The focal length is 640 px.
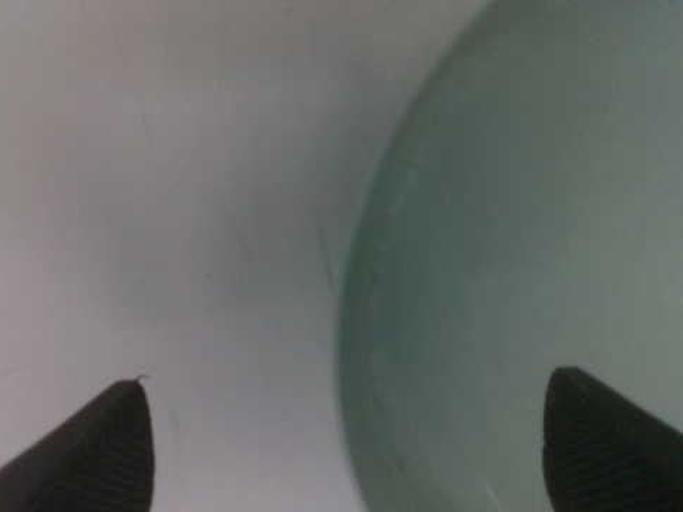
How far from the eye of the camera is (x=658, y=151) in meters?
0.143

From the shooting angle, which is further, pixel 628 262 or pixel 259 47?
pixel 628 262

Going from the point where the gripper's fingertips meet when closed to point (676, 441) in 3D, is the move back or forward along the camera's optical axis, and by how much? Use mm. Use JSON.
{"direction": "back", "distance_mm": 31}

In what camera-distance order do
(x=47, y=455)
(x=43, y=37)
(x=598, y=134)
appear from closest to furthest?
(x=47, y=455) → (x=43, y=37) → (x=598, y=134)

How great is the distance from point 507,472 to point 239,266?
80 mm

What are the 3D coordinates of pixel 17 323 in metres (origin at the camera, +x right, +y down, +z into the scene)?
(-0.065, 0.014, 0.129)

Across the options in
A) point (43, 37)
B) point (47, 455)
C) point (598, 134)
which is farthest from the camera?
point (598, 134)

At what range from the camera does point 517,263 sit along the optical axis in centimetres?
14.0

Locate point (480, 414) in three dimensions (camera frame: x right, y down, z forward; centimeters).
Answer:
(3.2, 3.6, 14.8)

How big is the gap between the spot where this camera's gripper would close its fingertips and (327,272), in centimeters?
3.1

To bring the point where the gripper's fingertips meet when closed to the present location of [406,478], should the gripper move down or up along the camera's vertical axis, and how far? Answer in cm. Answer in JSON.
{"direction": "down", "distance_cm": 2.3}

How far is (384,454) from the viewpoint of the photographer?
0.484 ft

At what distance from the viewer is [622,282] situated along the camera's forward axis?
144 mm

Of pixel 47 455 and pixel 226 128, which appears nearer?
pixel 47 455

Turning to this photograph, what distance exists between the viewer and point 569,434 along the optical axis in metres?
0.107

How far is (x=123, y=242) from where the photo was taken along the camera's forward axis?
0.128 metres

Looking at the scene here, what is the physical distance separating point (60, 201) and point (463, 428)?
0.327 ft

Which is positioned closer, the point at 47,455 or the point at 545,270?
the point at 47,455

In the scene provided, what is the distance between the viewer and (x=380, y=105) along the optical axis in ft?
0.425

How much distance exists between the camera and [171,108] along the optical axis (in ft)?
0.404

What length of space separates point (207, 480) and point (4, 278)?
0.199 ft

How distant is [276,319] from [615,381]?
3.09 inches

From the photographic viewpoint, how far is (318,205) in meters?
0.131

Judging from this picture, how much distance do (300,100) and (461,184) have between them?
3.8 cm

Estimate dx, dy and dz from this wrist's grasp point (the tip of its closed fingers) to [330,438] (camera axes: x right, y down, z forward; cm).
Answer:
(-0.5, 1.2, 2.7)

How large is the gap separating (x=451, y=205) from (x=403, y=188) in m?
0.011

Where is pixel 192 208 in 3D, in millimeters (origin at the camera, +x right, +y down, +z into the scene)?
(-30, -10, 128)
